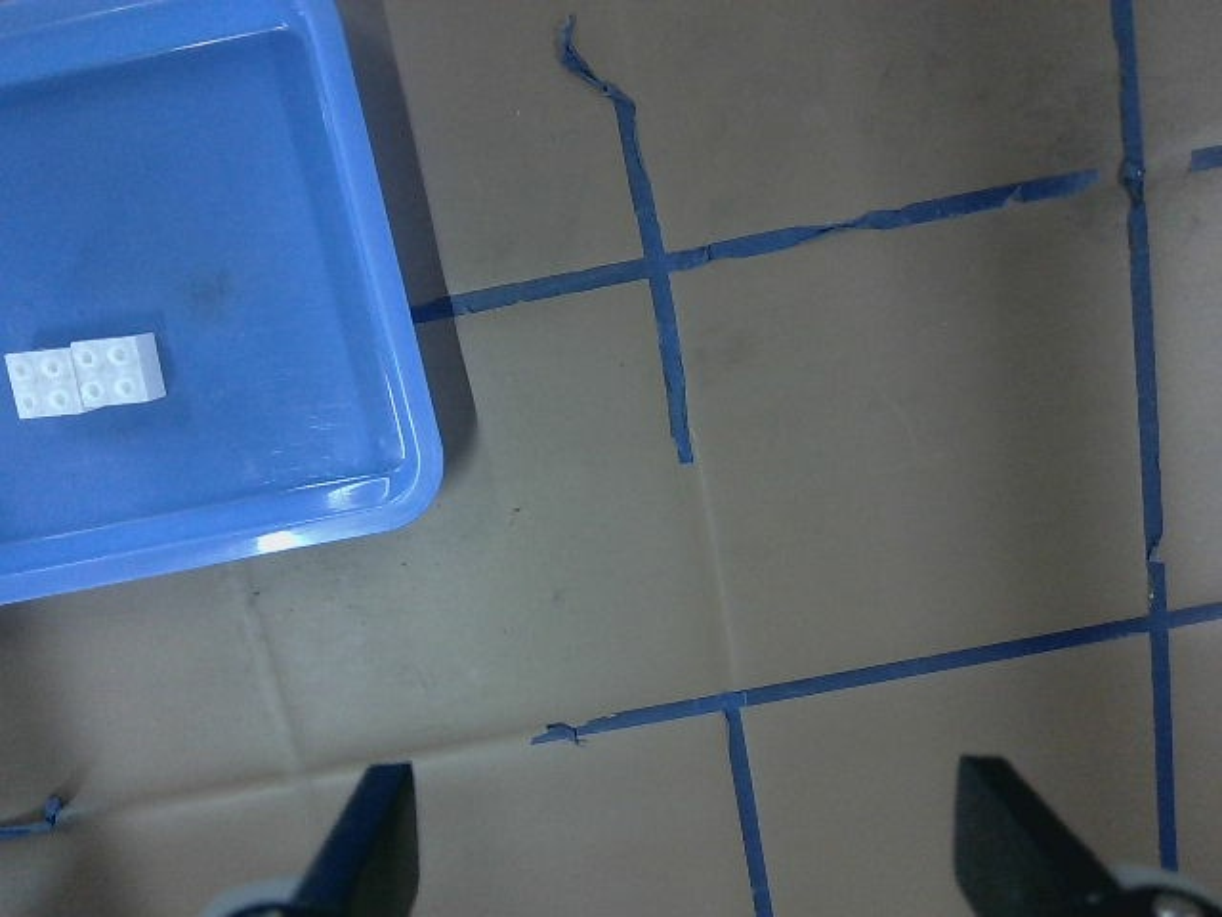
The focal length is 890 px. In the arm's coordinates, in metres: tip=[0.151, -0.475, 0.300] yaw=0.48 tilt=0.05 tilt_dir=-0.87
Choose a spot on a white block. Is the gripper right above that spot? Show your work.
White block: at (41, 377)
Spot straight below the gripper: (633, 477)
Offset right in the picture ≈ -0.284 m
Offset up in the picture ≈ 0.060 m
Picture right, in the arm's axes = (cos(yaw), sin(yaw)) = (cos(0.48), sin(0.48)) = (0.887, 0.462)
Picture up, in the arm's axes = (-sin(yaw), cos(yaw)) = (-0.462, 0.887)
Move = offset right × picture right + offset up × picture up = -0.284 × (0.887, 0.462) + 0.060 × (-0.462, 0.887) = (-0.280, -0.078) m
New position = tip + move = (0.151, -0.475) + (-0.280, -0.078) = (-0.129, -0.553) m
Distance to move = √((-0.280)² + (-0.078)²) = 0.291 m
Lined up (within 0.02 m)? 0.291 ≥ 0.02, so no
